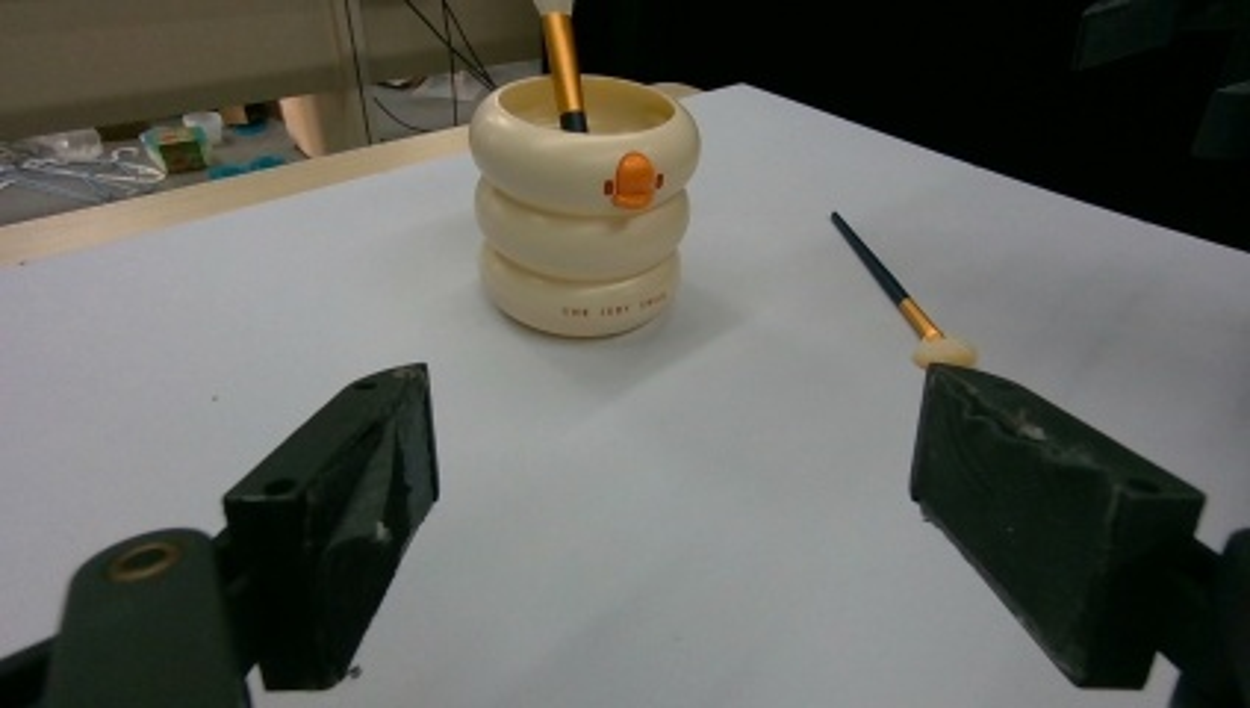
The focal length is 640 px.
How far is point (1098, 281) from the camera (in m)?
0.40
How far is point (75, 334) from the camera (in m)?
0.29
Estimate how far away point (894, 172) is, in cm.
51.4
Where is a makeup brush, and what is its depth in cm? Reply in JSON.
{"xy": [944, 346], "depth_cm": 32.4}
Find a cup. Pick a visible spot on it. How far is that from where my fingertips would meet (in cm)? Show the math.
Where the fingertips would meet: pixel (679, 396), depth: about 11.4 cm
Cup: pixel (579, 196), depth: about 25.8 cm
Forward = object depth - fingertip depth = 25.8 - 11.4 = 14.4 cm
Right of the fingertips: about -2.8 cm
Down from the fingertips: about -7.1 cm
Straight-line distance = sqrt(forward^2 + right^2 + down^2) = sqrt(14.4^2 + (-2.8)^2 + (-7.1)^2) = 16.3 cm
